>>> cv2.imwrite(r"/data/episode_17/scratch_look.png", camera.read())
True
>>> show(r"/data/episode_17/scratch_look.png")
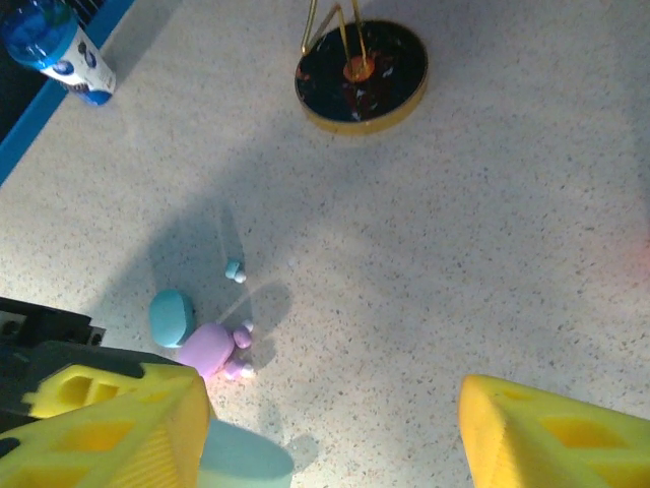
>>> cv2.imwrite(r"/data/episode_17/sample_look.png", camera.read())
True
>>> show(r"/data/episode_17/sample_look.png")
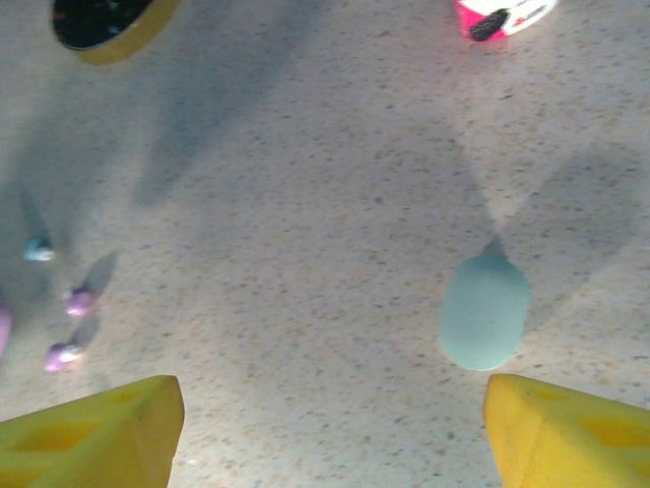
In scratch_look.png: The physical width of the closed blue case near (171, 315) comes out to 0.044 m.
